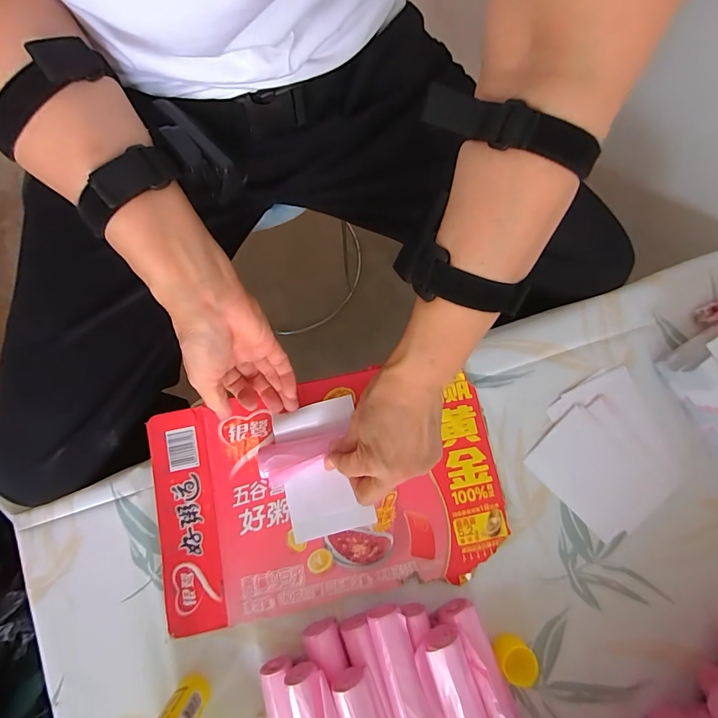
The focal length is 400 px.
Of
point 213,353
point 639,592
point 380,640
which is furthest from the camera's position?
point 639,592

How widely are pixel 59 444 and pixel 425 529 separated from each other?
1.116 feet

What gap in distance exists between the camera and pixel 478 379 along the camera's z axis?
407 mm

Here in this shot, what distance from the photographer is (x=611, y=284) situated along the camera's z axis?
419 mm

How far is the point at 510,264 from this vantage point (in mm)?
240

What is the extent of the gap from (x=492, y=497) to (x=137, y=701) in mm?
359

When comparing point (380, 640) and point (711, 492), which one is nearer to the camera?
point (380, 640)

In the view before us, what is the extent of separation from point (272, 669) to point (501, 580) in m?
0.217

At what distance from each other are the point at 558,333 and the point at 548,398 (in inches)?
2.78

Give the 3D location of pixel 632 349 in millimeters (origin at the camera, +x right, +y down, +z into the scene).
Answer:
(284, -10, 413)

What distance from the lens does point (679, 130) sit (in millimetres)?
443

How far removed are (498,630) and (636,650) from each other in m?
0.125

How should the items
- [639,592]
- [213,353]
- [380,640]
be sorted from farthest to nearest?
[639,592] > [380,640] > [213,353]

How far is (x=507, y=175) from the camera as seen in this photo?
0.684ft

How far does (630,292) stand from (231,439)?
1.440 feet

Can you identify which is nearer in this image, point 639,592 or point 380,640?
point 380,640

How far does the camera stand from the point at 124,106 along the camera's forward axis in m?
0.256

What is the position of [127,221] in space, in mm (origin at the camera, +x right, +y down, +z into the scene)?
(-147, -87, 251)

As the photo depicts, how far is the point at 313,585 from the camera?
0.362 m

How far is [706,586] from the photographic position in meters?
0.370

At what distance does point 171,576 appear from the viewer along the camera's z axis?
1.183 feet

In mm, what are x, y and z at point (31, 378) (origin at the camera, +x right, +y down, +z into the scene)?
(-302, 18, 366)

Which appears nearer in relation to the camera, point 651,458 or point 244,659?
point 244,659
